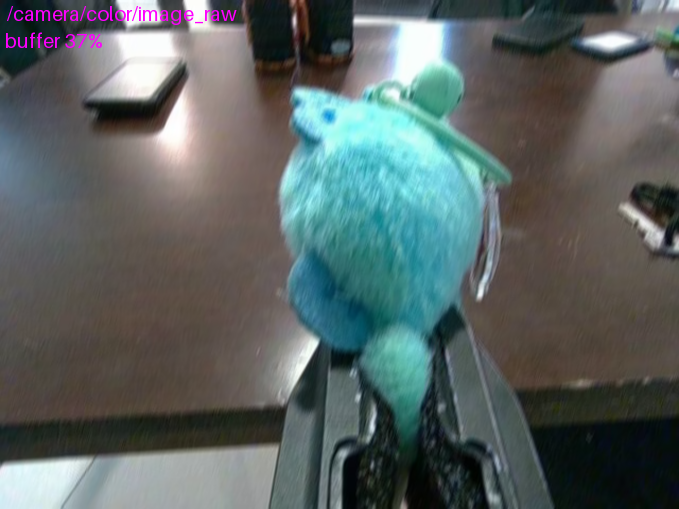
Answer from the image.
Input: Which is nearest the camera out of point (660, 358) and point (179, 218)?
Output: point (660, 358)
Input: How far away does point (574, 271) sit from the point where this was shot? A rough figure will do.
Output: 257 mm
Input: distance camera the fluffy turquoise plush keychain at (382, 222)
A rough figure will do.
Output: 72 mm
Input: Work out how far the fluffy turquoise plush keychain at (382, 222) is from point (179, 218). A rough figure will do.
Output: 267 mm
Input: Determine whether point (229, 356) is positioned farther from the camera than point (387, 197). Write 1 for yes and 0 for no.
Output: 1
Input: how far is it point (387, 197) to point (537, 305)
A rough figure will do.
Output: 195 mm
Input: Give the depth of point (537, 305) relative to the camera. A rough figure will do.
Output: 237 mm
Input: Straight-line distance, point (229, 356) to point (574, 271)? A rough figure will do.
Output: 200 mm
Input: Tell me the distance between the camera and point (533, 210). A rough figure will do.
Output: 306 mm
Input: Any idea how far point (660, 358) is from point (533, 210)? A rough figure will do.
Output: 127 mm
